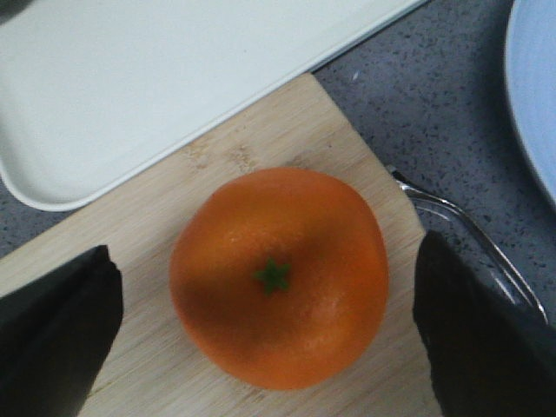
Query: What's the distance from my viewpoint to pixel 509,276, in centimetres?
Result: 18.3 centimetres
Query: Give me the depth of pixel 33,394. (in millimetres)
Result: 70 millimetres
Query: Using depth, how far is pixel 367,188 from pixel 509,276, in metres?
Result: 0.071 metres
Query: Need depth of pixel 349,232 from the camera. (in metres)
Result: 0.131 metres
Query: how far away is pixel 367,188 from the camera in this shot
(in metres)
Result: 0.186 metres
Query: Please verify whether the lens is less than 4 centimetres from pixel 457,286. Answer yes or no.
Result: no
